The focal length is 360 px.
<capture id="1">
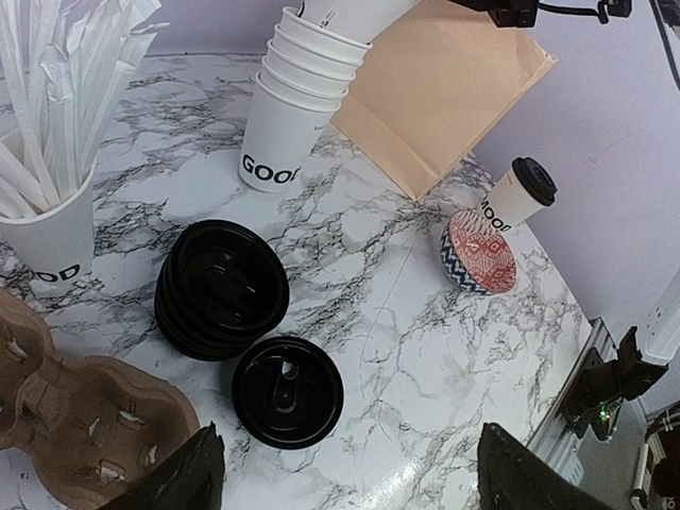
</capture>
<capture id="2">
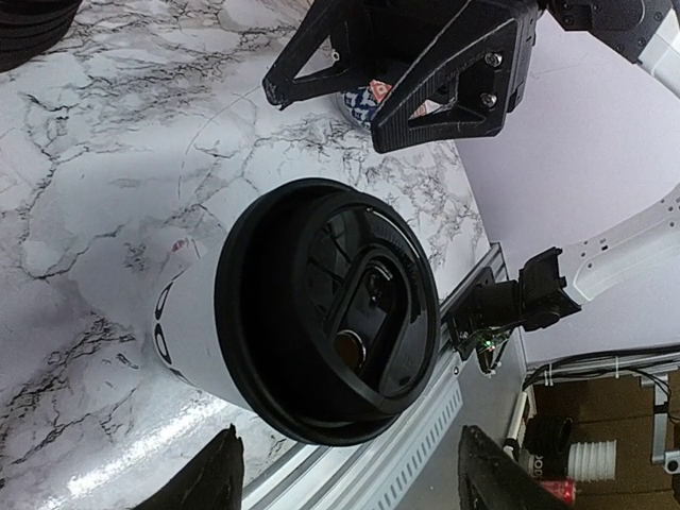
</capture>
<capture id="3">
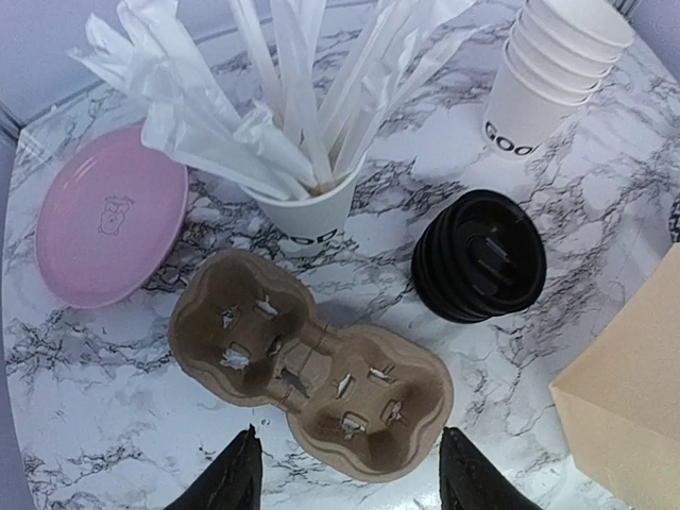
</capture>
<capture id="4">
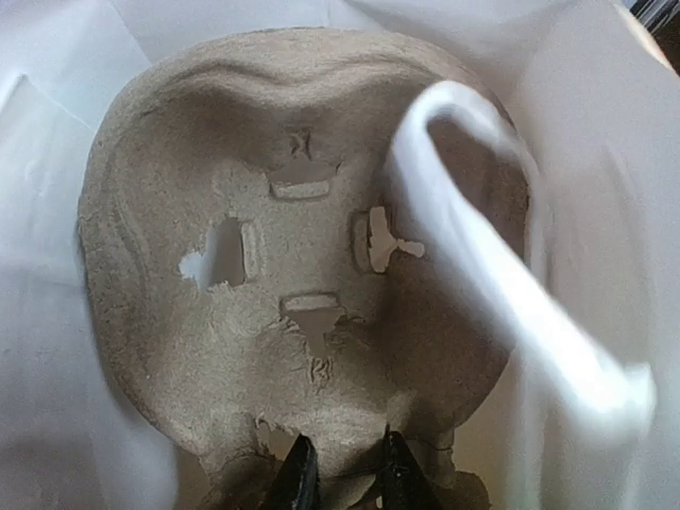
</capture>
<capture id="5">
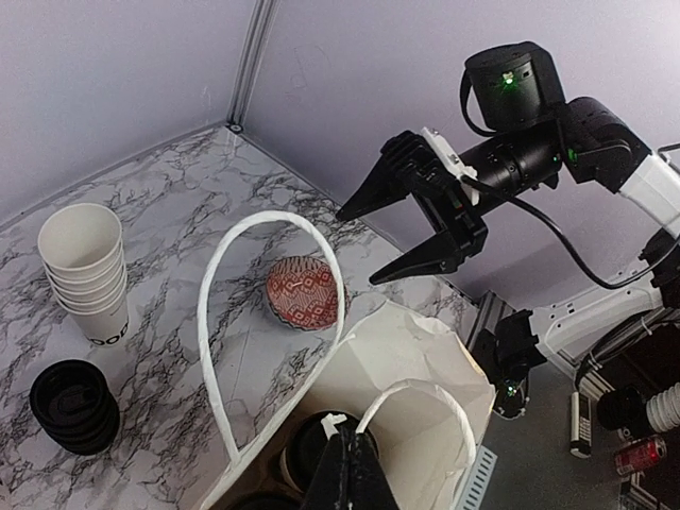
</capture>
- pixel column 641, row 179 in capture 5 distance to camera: 245 mm
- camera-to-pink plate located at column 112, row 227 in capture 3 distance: 313 mm
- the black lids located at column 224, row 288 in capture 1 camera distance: 241 mm
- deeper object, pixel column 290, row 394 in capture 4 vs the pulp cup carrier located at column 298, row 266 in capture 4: The pulp cup carrier located at column 298, row 266 in capture 4
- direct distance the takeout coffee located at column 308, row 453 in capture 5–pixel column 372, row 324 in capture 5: 130 mm
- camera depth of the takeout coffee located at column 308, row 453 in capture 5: 276 mm
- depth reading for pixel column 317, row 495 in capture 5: 63 mm
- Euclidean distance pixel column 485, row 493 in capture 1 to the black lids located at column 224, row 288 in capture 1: 208 mm
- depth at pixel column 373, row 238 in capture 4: 113 mm
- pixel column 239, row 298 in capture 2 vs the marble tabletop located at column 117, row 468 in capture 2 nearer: Pixel column 239, row 298 in capture 2
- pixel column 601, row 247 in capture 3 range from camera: 311 mm
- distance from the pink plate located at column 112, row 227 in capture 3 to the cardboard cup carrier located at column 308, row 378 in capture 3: 254 mm
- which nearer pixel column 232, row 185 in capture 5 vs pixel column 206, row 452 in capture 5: Pixel column 206, row 452 in capture 5
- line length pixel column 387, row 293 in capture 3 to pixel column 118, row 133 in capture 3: 333 mm
